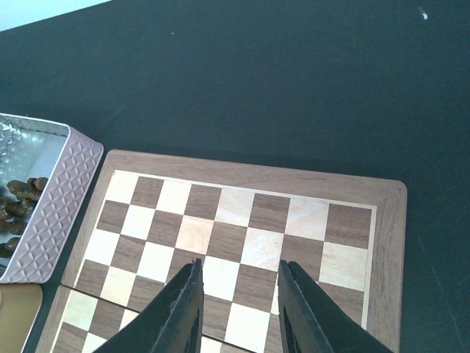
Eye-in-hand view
In the direction the fingers point, how far is the chequered wooden board at pixel (158, 223) ahead of the jaws (millimeters)?
147 millimetres

Where is the chequered wooden board at pixel (158, 223) left-right relative to the gripper fingers, and how far (millimeters)?
Left: 73 millimetres

